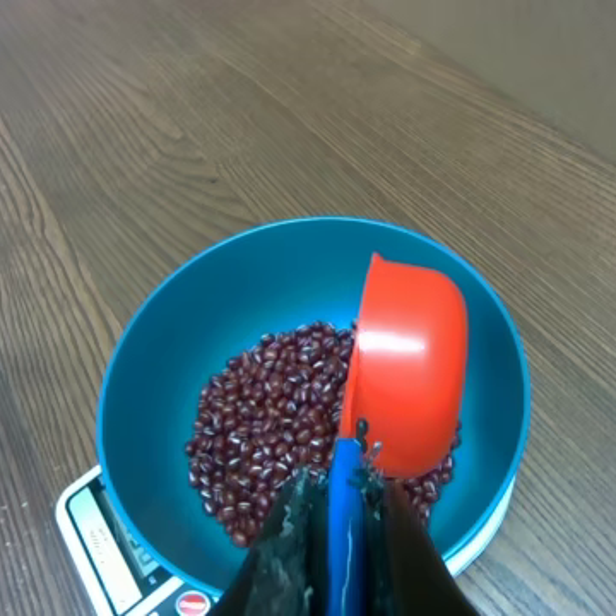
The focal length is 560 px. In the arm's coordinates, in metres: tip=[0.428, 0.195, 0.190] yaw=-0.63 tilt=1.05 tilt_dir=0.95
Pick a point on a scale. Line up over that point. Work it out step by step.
Scale: at (132, 589)
Spot straight below the gripper: (360, 509)
Gap right in the picture ≈ -0.106 m
Gap up in the picture ≈ 0.014 m, ignoring height (the point only appears below the landing spot because of the viewpoint)
Picture right, in the arm's axes = (cos(yaw), sin(yaw)) = (cos(-0.63), sin(-0.63)) = (0.808, -0.589)
Picture up, in the arm's axes = (-sin(yaw), cos(yaw)) = (0.589, 0.808)
Move = gap right × picture right + gap up × picture up = -0.106 × (0.808, -0.589) + 0.014 × (0.589, 0.808) = (-0.077, 0.074) m
New position = tip + move = (0.428, 0.195) + (-0.077, 0.074) = (0.351, 0.269) m
Length of the move = √((-0.077)² + 0.074²) = 0.107 m
Lined up to begin with (within 0.02 m)? 0.107 ≥ 0.02, so no
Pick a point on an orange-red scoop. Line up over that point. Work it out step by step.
Orange-red scoop: at (406, 370)
Spot straight below the gripper: (360, 509)
Gap right in the picture ≈ 0.011 m
Gap up in the picture ≈ 0.044 m
Picture right, in the arm's axes = (cos(yaw), sin(yaw)) = (cos(-0.63), sin(-0.63)) = (0.808, -0.589)
Picture up, in the arm's axes = (-sin(yaw), cos(yaw)) = (0.589, 0.808)
Move = gap right × picture right + gap up × picture up = 0.011 × (0.808, -0.589) + 0.044 × (0.589, 0.808) = (0.035, 0.029) m
New position = tip + move = (0.428, 0.195) + (0.035, 0.029) = (0.463, 0.224) m
Length of the move = √(0.035² + 0.029²) = 0.045 m
Lined up to begin with (within 0.02 m)? 0.045 ≥ 0.02, so no
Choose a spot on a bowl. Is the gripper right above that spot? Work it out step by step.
Bowl: at (272, 281)
Spot straight below the gripper: (360, 509)
Gap right in the picture ≈ -0.048 m
Gap up in the picture ≈ 0.148 m
Picture right, in the arm's axes = (cos(yaw), sin(yaw)) = (cos(-0.63), sin(-0.63)) = (0.808, -0.589)
Picture up, in the arm's axes = (-sin(yaw), cos(yaw)) = (0.589, 0.808)
Move = gap right × picture right + gap up × picture up = -0.048 × (0.808, -0.589) + 0.148 × (0.589, 0.808) = (0.048, 0.148) m
New position = tip + move = (0.428, 0.195) + (0.048, 0.148) = (0.476, 0.343) m
Length of the move = √(0.048² + 0.148²) = 0.156 m
Lined up (within 0.02 m)? 0.156 ≥ 0.02, so no
